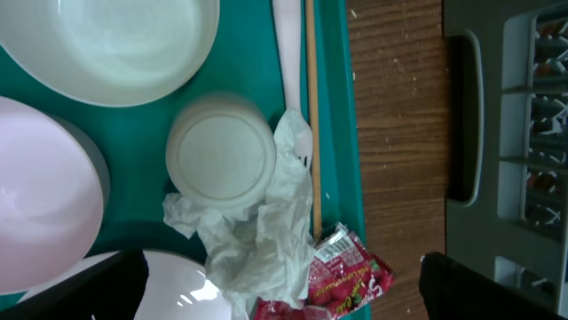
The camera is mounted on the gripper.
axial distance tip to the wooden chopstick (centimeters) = 17.3
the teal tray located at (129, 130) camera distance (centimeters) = 21.3
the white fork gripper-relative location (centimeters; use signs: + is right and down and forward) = +0.4, -7.6, +16.9
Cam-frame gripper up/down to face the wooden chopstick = up
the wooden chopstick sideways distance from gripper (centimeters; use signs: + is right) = +2.0
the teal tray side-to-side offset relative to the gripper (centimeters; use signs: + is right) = -11.6
